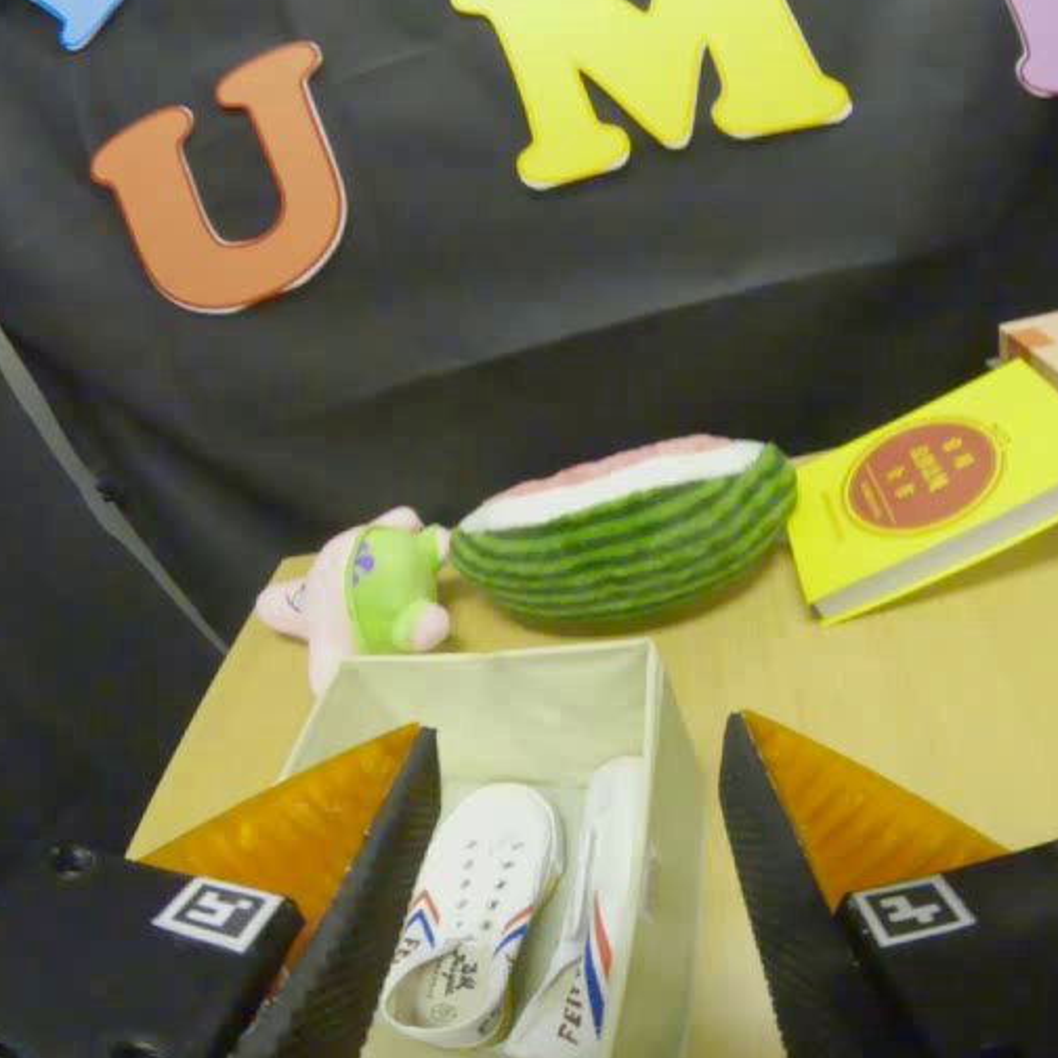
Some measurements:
- The white shoe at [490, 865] stays put; if you carried the book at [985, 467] there, would you move it right or left across the image?
= left
- Moving the watermelon horizontally to reach the book: right or left?
= right
- Which way, closer to the camera or farther from it, must the watermelon be carried to arrive at the white shoe?
= closer
- To get the book to the white shoe, which way does it have to go in the frame: down or up?
= down
